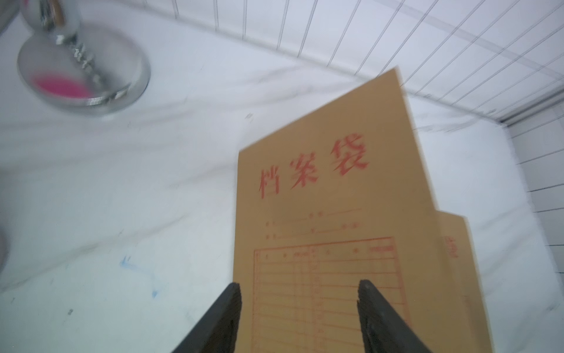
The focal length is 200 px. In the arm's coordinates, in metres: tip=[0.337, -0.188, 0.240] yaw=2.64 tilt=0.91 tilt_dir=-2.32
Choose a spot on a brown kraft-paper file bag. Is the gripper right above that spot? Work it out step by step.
Brown kraft-paper file bag: pixel (337, 221)
Where the gripper would land: (250, 276)
Offset right in the image ≈ 0.066 m
Offset up in the image ≈ 0.048 m
Image right, in the arm's axes = (cos(yaw), sin(yaw)) = (cos(2.64), sin(2.64)) = (-0.877, 0.481)
Image up, in the arm's axes = (-sin(yaw), cos(yaw)) = (-0.481, -0.877)
Move = offset right · image right + offset up · image up = 0.066 · (-0.877, 0.481) + 0.048 · (-0.481, -0.877) = (-0.081, -0.010) m
Target = tip + move = (0.337, -0.188) + (-0.081, -0.010) = (0.256, -0.198) m
Distance to move = √((-0.081)² + (-0.010)²) = 0.082 m
Lined up (within 0.02 m)? 0.082 ≥ 0.02, so no
